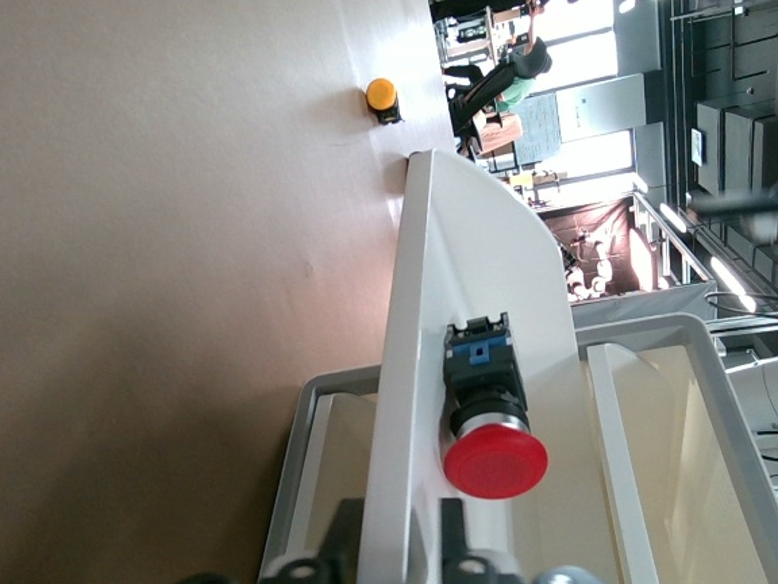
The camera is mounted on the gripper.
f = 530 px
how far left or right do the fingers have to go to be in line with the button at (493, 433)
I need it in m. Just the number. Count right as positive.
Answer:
0.032
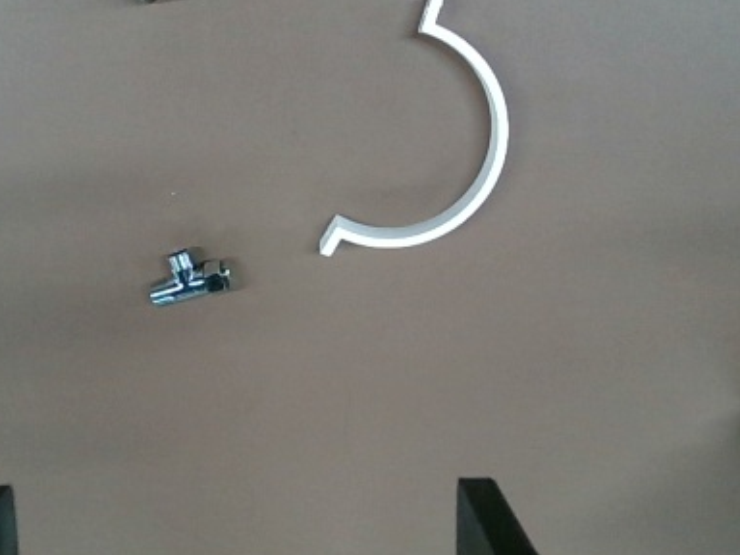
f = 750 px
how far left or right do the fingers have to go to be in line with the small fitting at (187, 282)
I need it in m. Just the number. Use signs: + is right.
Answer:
-0.063
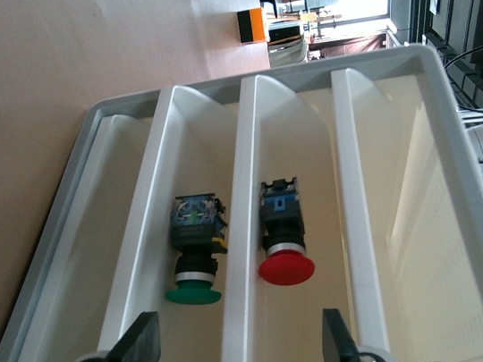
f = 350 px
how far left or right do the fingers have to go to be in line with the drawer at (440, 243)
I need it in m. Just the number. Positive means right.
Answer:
0.138
